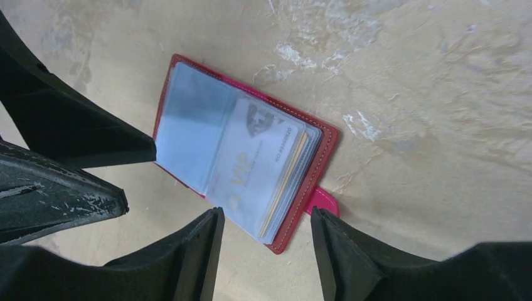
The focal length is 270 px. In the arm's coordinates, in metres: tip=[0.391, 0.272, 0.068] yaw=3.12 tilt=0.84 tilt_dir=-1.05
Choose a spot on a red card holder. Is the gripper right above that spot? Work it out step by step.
Red card holder: at (311, 194)
Going straight down, the gripper lands at: (299, 186)
Offset right in the image ≈ 0.006 m
Offset up in the image ≈ -0.007 m
Image right, in the arm's axes = (cos(yaw), sin(yaw)) = (cos(3.12), sin(3.12)) = (-1.000, 0.022)
Image up, in the arm's axes = (-sin(yaw), cos(yaw)) = (-0.022, -1.000)
Move = offset right × image right + offset up × image up = 0.006 × (-1.000, 0.022) + (-0.007) × (-0.022, -1.000) = (-0.006, 0.007) m
Goal = tip + move = (0.391, 0.272) + (-0.006, 0.007) = (0.385, 0.279) m
Length of the move = √((-0.006)² + 0.007²) = 0.009 m
Lined up (within 0.02 m)? 0.009 < 0.02, so yes
